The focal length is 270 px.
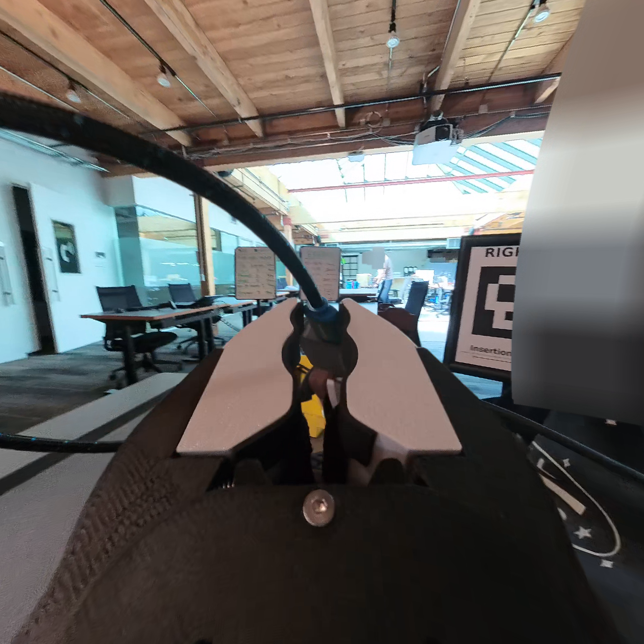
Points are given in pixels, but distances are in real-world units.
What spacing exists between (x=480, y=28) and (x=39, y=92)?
5184 millimetres

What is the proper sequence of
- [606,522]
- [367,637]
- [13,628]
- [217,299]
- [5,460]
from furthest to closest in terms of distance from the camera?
[217,299]
[5,460]
[13,628]
[606,522]
[367,637]

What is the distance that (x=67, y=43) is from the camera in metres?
2.586

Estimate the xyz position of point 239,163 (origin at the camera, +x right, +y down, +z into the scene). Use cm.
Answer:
(-132.2, -256.1, 435.6)

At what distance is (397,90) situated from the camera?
3542mm

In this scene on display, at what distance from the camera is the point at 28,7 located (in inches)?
90.33

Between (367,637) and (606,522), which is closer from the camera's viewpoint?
(367,637)

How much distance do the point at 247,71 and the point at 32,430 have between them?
4.133 metres

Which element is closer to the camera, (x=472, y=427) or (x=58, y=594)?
(x=58, y=594)

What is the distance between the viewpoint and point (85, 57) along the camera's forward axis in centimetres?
275.0

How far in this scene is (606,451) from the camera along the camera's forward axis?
8.56 inches

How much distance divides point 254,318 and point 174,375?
4171 mm

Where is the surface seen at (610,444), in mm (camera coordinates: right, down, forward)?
(232, 99, 218)

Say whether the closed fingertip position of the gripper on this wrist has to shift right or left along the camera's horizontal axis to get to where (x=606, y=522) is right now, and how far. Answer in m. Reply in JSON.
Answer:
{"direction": "right", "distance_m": 0.206}

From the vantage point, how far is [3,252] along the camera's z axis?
3.598 meters

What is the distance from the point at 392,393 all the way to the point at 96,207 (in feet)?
21.326

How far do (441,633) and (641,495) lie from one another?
0.868 ft

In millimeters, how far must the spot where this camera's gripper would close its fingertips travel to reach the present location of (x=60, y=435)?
715

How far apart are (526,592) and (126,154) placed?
0.107m

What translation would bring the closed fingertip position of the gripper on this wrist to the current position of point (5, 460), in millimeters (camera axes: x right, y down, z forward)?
(-555, 253, 331)

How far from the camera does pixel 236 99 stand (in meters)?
3.336

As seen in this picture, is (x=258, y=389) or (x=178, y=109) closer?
(x=258, y=389)

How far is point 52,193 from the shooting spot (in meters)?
4.025

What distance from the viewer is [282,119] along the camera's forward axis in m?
4.086

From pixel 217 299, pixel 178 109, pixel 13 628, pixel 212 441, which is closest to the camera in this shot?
pixel 212 441

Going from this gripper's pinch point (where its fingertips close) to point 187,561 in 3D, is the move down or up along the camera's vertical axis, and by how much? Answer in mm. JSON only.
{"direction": "down", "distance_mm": 48}

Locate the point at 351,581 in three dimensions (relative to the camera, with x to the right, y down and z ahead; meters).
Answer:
(0.004, 0.039, 0.041)
